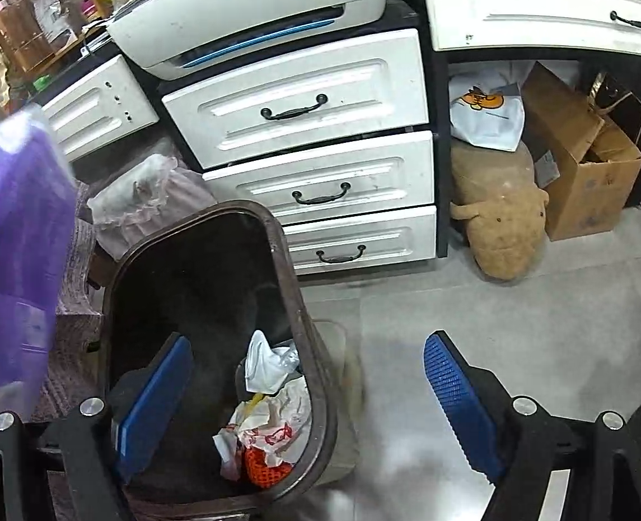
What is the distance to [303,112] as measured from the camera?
508mm

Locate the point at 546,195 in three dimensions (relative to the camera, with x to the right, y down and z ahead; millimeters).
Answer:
(525, -144, 665)

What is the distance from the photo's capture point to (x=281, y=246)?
30.8cm

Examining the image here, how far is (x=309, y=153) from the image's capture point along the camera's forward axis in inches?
23.21

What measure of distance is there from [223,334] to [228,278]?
5.05 inches

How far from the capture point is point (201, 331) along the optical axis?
1.589 ft

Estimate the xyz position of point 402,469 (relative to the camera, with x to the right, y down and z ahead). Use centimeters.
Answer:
(17.2, 43.6, 60.8)

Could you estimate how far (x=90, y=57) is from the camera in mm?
429

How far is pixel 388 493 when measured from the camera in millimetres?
583

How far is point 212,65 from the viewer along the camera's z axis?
0.463 metres

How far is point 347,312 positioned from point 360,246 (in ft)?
0.607

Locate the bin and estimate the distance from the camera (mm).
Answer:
(309, 333), 257 mm

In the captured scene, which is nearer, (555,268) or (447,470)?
(447,470)

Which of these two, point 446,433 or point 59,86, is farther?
point 446,433

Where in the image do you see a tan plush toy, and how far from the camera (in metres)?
(499, 221), 0.666 metres

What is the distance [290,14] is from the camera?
375mm

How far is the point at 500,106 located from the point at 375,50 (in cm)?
39.7

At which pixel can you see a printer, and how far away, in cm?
(253,14), 37.0 cm

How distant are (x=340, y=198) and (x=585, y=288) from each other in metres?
0.682

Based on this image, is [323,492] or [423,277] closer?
[323,492]
